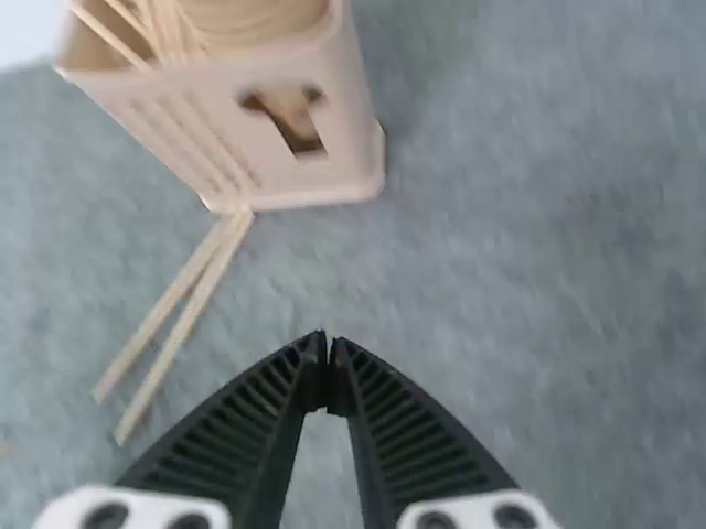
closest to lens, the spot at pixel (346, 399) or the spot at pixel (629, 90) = spot at pixel (346, 399)
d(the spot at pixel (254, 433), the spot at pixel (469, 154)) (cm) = 31.4
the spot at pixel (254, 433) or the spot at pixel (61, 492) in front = spot at pixel (254, 433)
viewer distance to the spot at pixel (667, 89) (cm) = 35.0
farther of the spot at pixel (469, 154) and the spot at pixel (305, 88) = spot at pixel (469, 154)
